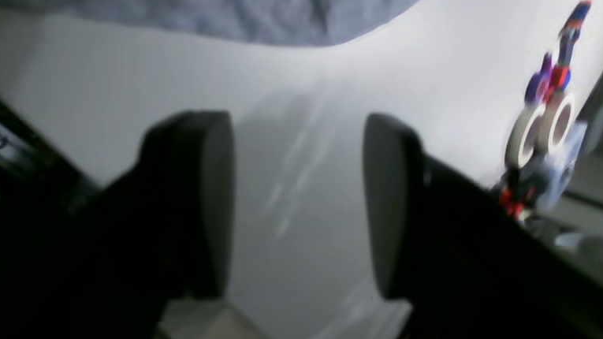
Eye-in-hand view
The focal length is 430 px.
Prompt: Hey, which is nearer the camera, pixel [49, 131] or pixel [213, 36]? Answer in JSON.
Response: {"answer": "pixel [49, 131]"}

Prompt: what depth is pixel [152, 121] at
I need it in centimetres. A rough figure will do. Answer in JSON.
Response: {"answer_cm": 24}

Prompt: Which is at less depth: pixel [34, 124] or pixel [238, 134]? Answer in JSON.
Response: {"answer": "pixel [34, 124]"}

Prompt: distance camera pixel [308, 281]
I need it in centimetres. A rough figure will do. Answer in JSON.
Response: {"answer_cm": 42}

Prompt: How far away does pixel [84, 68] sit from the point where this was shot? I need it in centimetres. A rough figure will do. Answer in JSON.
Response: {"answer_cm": 20}

